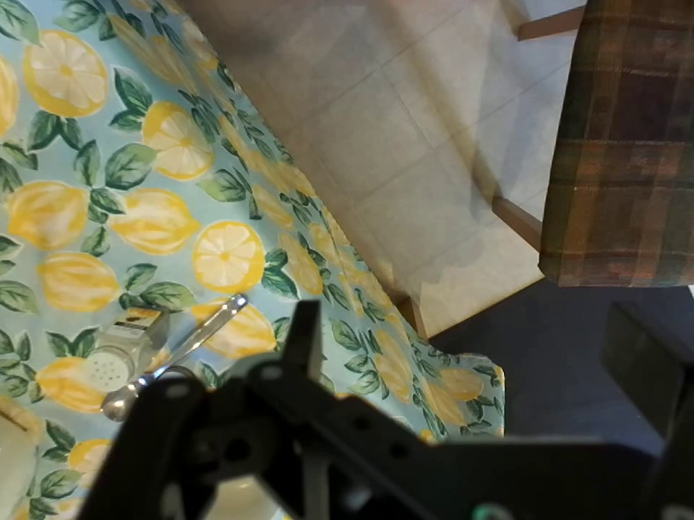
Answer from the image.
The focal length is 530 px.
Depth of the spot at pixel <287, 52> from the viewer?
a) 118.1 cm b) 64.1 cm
a) 118.1 cm

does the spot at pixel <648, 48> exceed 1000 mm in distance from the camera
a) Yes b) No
b) No

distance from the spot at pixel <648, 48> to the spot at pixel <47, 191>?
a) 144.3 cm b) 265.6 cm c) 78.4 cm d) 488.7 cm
c) 78.4 cm

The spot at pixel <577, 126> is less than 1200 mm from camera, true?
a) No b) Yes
b) Yes

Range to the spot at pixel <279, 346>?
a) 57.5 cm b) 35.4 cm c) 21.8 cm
a) 57.5 cm

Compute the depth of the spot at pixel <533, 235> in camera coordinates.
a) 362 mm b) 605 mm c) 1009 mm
c) 1009 mm

